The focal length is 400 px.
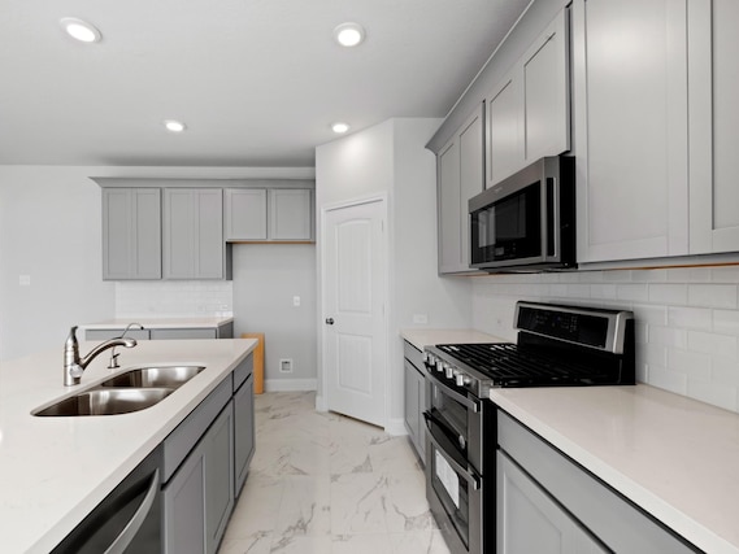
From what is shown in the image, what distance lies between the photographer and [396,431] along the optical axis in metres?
3.22

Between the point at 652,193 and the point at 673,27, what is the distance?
16.3 inches

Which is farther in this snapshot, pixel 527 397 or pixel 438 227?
pixel 438 227

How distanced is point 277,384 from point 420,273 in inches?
92.2

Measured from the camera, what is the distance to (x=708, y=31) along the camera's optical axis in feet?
3.14

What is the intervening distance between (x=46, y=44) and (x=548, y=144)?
8.80 feet

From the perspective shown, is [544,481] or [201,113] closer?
[544,481]

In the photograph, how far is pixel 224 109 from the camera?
305 cm

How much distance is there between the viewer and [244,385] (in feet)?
7.54

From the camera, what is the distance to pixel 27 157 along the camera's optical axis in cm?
403

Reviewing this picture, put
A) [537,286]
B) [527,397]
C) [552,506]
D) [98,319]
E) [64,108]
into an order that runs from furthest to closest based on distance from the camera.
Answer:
1. [98,319]
2. [64,108]
3. [537,286]
4. [527,397]
5. [552,506]

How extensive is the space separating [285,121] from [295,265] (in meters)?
1.78

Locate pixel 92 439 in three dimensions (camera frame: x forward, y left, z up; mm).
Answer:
(967, 696, -408)

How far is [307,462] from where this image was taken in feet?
8.95

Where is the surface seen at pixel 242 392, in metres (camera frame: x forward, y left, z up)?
(2.22, 0.72, -0.66)

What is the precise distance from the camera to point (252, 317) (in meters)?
4.57

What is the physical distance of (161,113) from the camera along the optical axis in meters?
3.09

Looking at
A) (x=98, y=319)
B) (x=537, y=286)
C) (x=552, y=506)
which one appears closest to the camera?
(x=552, y=506)

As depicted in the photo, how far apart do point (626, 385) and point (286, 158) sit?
3.73 m

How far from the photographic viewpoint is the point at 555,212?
1.50 m

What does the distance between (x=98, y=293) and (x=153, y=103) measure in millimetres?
2571

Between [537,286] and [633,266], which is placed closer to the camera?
[633,266]

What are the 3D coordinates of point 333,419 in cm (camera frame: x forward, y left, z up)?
(357, 33, -129)
